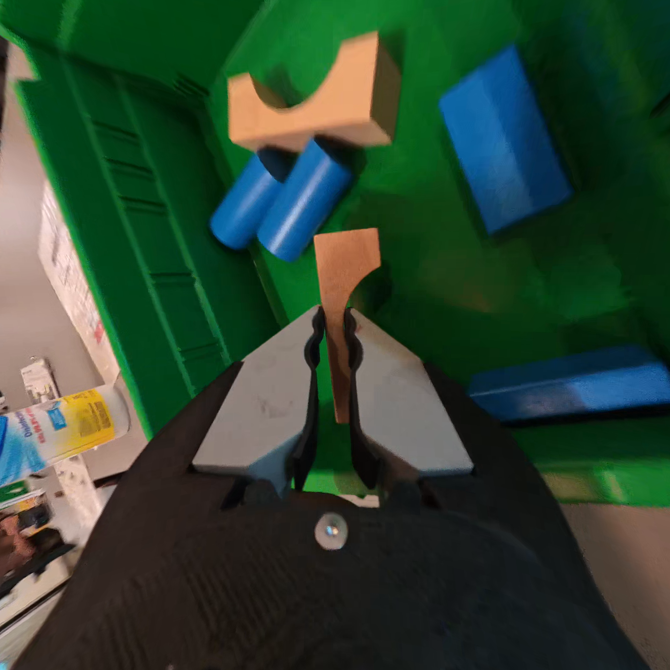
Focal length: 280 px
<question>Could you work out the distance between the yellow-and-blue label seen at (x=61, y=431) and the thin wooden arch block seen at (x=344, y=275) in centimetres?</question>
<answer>The distance of the yellow-and-blue label seen at (x=61, y=431) from the thin wooden arch block seen at (x=344, y=275) is about 45 centimeters.</answer>
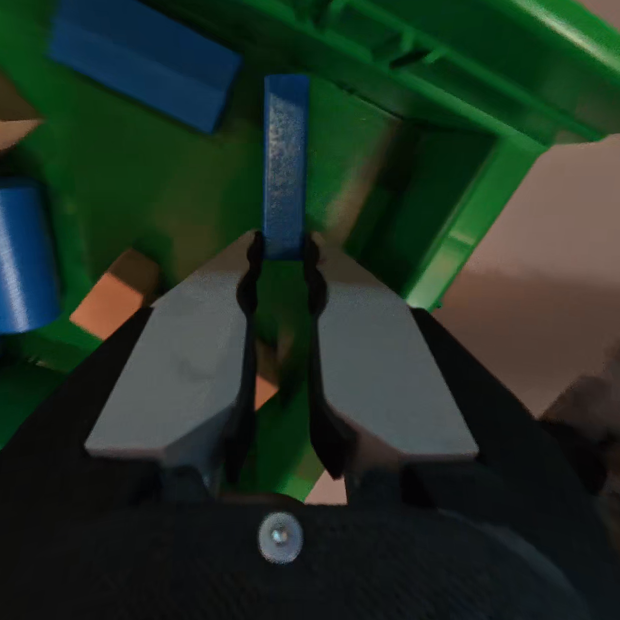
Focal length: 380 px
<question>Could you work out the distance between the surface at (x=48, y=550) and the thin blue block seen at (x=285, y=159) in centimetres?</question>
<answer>The distance of the surface at (x=48, y=550) from the thin blue block seen at (x=285, y=159) is about 11 centimeters.</answer>
